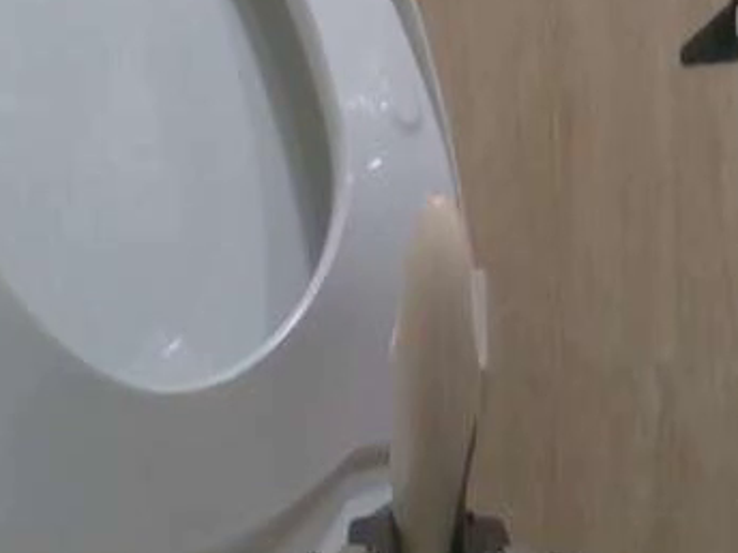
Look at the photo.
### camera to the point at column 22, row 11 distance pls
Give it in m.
~0.358 metres

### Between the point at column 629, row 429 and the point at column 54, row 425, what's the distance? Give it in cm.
~59.7 centimetres

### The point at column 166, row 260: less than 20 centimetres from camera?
no

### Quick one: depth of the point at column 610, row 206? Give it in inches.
~28.9 inches

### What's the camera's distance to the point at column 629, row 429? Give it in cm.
~71.4 centimetres

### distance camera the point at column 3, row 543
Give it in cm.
~26.7 centimetres

